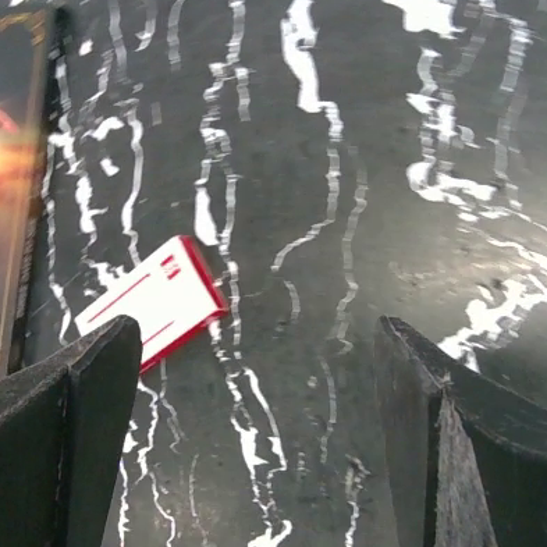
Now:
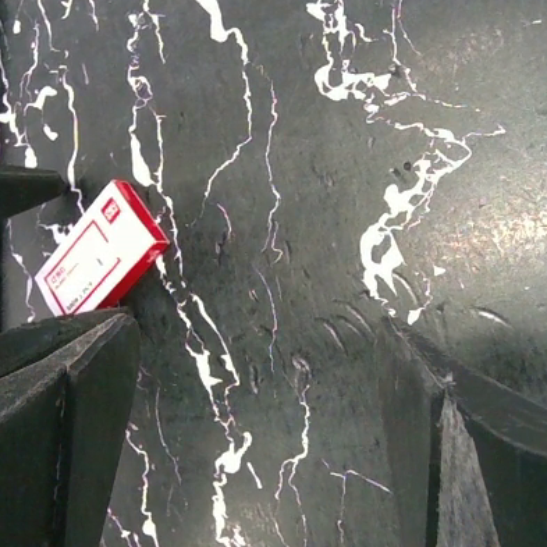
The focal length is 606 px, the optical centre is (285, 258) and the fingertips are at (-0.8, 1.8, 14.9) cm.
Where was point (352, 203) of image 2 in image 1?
[432, 310]
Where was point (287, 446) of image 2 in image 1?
[328, 542]
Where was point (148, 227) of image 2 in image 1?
[208, 290]
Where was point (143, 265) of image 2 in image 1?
[197, 329]
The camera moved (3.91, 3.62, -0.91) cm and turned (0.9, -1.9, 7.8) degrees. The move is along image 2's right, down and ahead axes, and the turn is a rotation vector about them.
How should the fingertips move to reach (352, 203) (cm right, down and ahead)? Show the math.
Match in image 1: (432, 310)
Lens distortion: small
With the camera's turn undone = (432, 310) rotated by (-0.9, 1.9, -7.8) degrees = (460, 298)
Shift in x = 460 - 352 = 108 px
Pixels from centre = 460 - 285 = 175 px
Depth = (focal length * move right - pixels from centre * move ahead) / shift = (606 * 3.91 - 175 * (-0.91)) / 108 = (2369.46 - (-159.25)) / 108 = 2528.71 / 108 = 23.4 cm
Right of the camera = (x - centre x) * depth / focal length = (352 - 285) * 23.4 / 606 = 2.6 cm
Down from the camera = (y - centre y) * depth / focal length = (203 - 258) * 23.4 / 606 = -2.1 cm
From the fingertips = (right, down, depth) - fingertips = (2.6, -2.1, 23.4) - (-0.8, 1.8, 14.9) = (3.4, -3.9, 8.5) cm
Would closing now pinch that exact spot? no
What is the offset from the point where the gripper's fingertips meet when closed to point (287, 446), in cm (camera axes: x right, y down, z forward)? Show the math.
Match in image 1: (328, 542)
Lens distortion: small
With the camera's turn undone = (328, 542) rotated by (-0.9, 1.9, -7.8) degrees = (388, 545)
Shift in x = 388 - 287 = 101 px
Pixels from centre = 388 - 285 = 103 px
Depth = (focal length * move right - pixels from centre * move ahead) / shift = (606 * 3.91 - 103 * (-0.91)) / 101 = (2369.46 - (-93.73)) / 101 = 2463.19 / 101 = 24.4 cm
Right of the camera = (x - centre x) * depth / focal length = (287 - 285) * 24.4 / 606 = 0.1 cm
Down from the camera = (y - centre y) * depth / focal length = (446 - 258) * 24.4 / 606 = 7.6 cm
From the fingertips = (right, down, depth) - fingertips = (0.1, 7.6, 24.4) - (-0.8, 1.8, 14.9) = (0.9, 5.8, 9.5) cm
Would closing now pinch that exact spot? no
